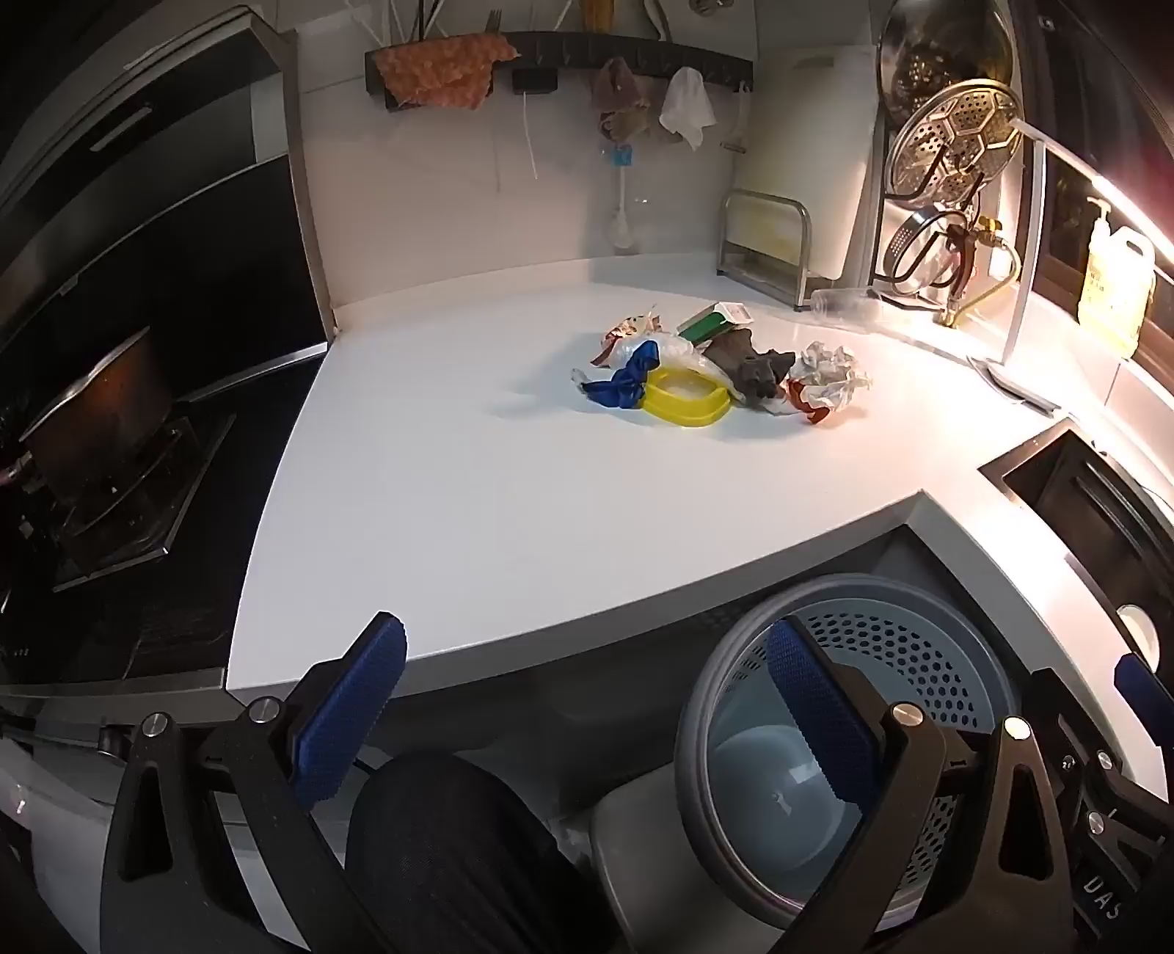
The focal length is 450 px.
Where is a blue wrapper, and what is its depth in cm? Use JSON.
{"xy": [624, 382], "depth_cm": 35.8}
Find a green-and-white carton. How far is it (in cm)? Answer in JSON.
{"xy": [716, 320], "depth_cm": 35.2}
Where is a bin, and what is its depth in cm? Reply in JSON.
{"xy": [918, 646], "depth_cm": 28.8}
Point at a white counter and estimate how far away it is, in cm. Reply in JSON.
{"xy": [478, 500], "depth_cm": 28.5}
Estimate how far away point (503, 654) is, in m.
0.216
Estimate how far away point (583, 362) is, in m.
0.440
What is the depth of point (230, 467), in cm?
32.9
